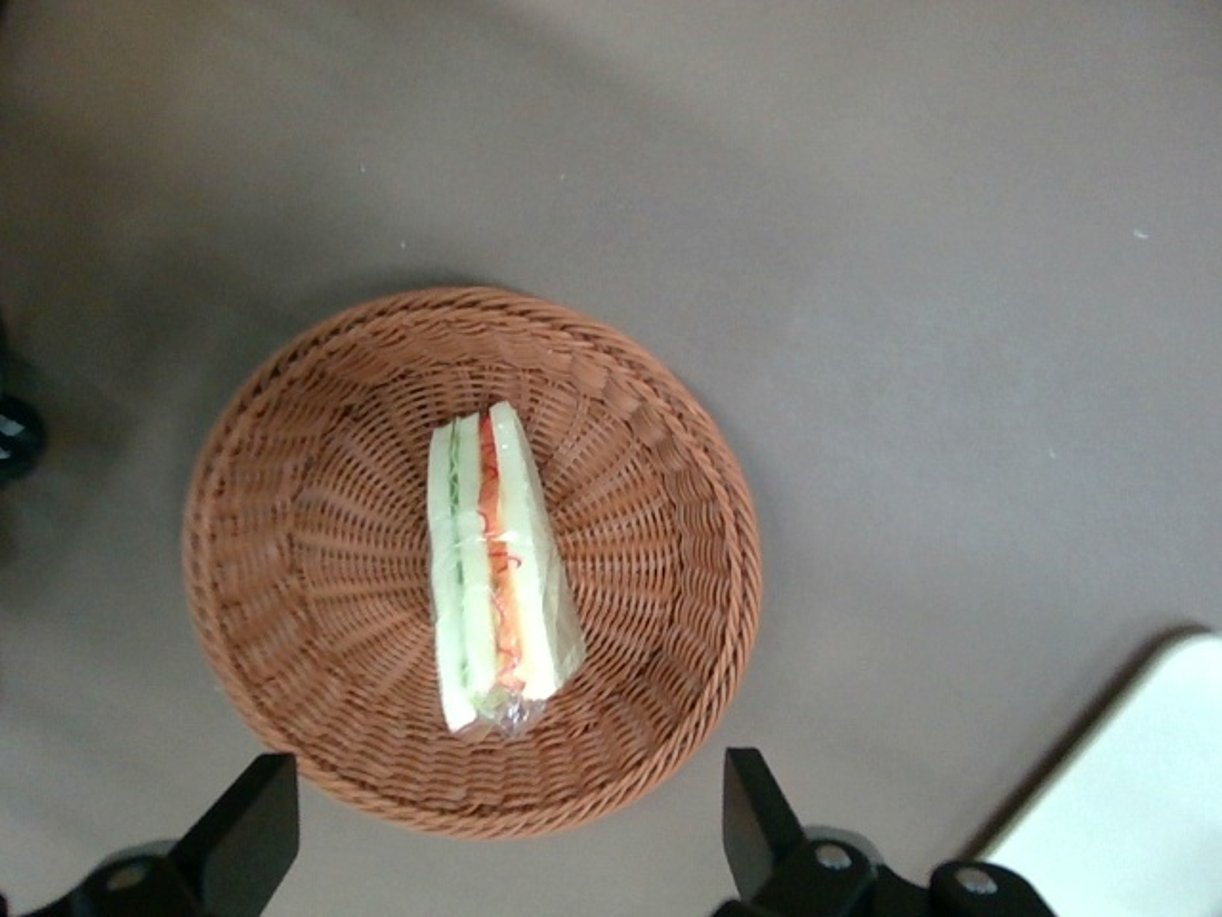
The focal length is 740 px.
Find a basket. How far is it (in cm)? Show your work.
Pixel: (287, 497)
Opposite edges: (234, 401), (717, 724)
Apparent size = sqrt((717 - 234)^2 + (724 - 401)^2) = 581 px
True size ≈ 28.8 cm
Distance from the camera = focal length * true size / apparent size = 740 * 28.8 / 581 = 36.7 cm
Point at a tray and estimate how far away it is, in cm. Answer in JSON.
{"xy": [1148, 803], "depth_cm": 44.6}
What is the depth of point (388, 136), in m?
0.38
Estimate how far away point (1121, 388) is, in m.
0.40
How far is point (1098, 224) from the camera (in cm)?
37.9
